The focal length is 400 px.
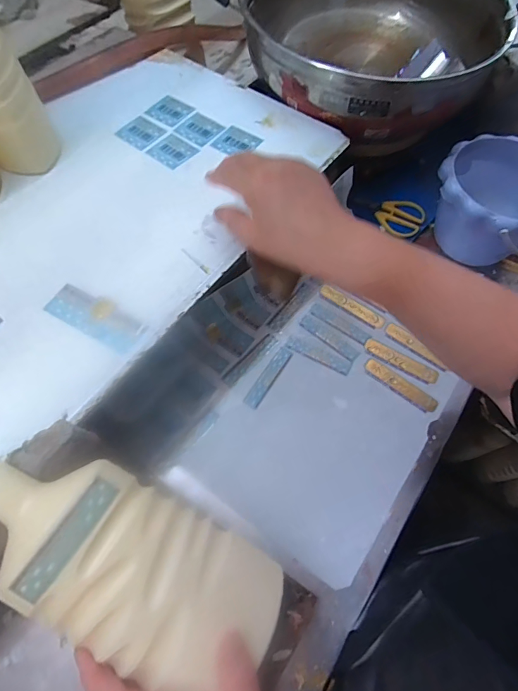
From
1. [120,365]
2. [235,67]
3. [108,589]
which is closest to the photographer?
[108,589]

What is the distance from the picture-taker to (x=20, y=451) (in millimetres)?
294

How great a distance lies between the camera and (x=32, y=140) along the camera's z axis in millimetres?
427

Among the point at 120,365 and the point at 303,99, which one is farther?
the point at 303,99

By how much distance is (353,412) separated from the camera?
1.485 ft

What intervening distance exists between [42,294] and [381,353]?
0.371 metres

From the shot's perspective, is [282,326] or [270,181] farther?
[282,326]

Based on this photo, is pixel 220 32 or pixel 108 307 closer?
pixel 108 307

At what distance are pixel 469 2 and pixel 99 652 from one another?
798 millimetres

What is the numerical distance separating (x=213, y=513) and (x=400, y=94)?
485 mm

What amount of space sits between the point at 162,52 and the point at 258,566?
623 millimetres

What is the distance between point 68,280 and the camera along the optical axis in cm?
39.1

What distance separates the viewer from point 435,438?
438mm

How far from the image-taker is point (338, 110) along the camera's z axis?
44.8 cm

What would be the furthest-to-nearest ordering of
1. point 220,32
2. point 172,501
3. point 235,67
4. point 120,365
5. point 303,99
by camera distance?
point 235,67 > point 220,32 > point 303,99 > point 120,365 > point 172,501

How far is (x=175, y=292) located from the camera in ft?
1.251

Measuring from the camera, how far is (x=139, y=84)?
51.0cm

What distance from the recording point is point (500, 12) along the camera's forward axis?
47.4cm

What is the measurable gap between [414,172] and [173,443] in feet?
1.743

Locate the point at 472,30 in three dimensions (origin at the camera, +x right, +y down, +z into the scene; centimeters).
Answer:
(28.8, -42.3, 52.0)

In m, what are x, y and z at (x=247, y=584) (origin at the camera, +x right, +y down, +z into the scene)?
(-0.008, 0.168, 0.284)

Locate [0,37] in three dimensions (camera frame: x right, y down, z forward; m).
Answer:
(-0.231, -0.276, 0.373)

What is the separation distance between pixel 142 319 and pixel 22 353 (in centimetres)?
10.7
